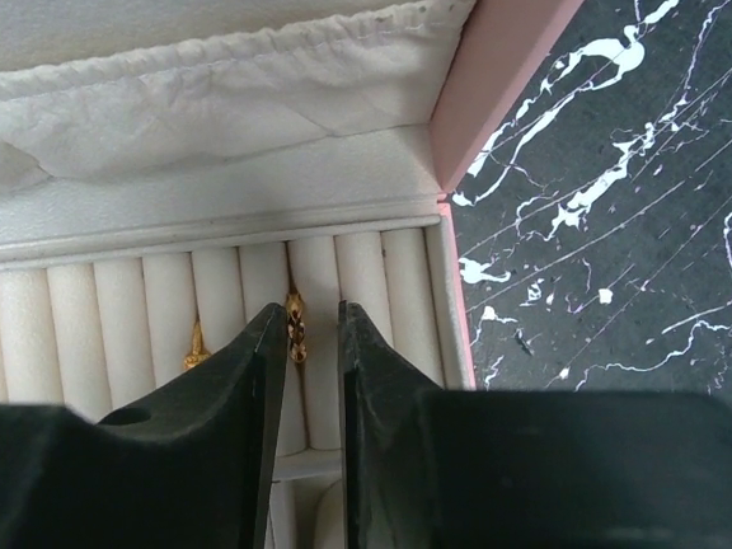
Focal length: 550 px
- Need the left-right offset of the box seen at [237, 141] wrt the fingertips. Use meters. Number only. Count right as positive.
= -0.015
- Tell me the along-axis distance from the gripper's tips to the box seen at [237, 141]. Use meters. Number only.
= 0.018
